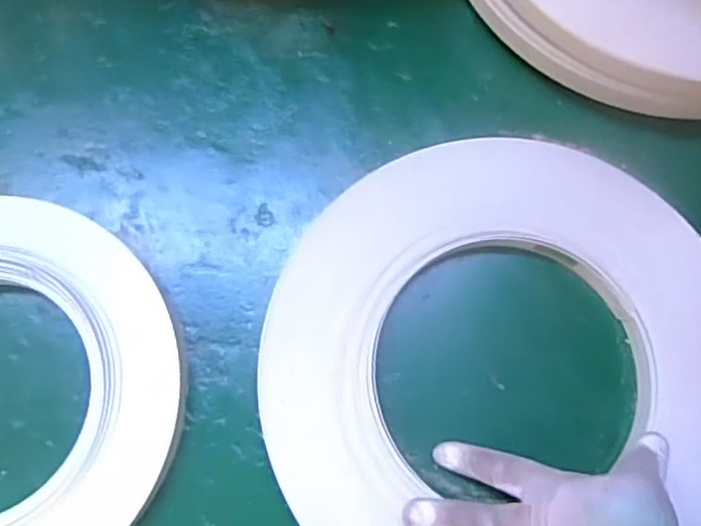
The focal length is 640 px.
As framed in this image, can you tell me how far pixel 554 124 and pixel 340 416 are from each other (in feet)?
0.955

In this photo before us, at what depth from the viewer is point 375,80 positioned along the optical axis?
1.735 feet

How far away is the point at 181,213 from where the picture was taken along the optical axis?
20.03 inches

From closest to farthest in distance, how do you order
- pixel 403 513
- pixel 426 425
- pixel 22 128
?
pixel 403 513 < pixel 426 425 < pixel 22 128

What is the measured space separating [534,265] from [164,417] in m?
0.295

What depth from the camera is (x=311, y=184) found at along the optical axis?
0.511m

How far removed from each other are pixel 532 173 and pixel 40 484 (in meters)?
0.418

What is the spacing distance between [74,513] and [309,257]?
0.232m

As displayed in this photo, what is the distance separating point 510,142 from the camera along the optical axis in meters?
0.494

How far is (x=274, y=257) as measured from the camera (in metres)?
0.497

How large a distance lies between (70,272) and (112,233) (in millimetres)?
40

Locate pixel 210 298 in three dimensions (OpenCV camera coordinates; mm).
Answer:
(-106, 27, 489)

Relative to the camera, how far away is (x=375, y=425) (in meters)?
0.460

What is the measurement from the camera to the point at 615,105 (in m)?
0.511

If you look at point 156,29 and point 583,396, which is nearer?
point 583,396

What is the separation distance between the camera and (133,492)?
0.435m

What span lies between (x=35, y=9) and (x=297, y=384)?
1.275ft

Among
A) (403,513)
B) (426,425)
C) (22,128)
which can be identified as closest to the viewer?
(403,513)

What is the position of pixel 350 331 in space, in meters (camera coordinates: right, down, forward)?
(0.000, 0.050, 0.472)

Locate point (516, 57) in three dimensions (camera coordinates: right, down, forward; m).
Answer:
(0.138, -0.172, 0.530)

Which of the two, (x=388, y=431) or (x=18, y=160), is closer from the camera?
(x=388, y=431)

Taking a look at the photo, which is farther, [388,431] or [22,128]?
[22,128]

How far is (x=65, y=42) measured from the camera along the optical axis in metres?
0.536
